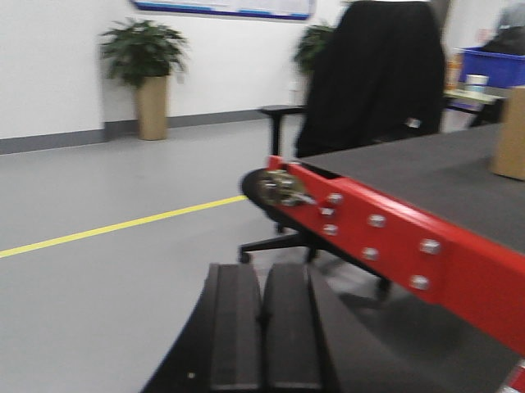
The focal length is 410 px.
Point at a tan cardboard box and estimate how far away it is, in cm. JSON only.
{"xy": [509, 159], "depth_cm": 77.7}
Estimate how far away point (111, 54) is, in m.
3.052
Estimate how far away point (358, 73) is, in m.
1.585
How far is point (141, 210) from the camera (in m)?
2.233
